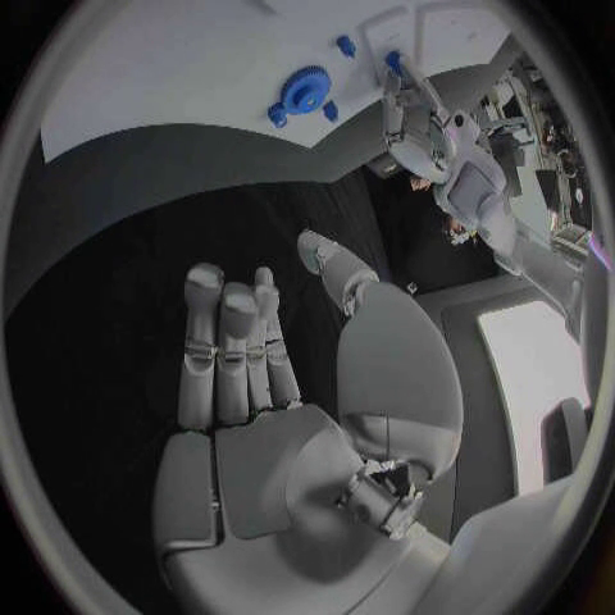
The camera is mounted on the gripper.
Please identify which of the surface at (190, 165) and the surface at (181, 153) is nearest the camera.
=> the surface at (181, 153)
Work out how far the surface at (279, 114) is from the camera's viewpoint. (in meters) Roughly is fine.
=> 0.15 m
what is distance of the surface at (183, 156) to the camera
(in meters) Roughly is fine.
=> 0.15 m
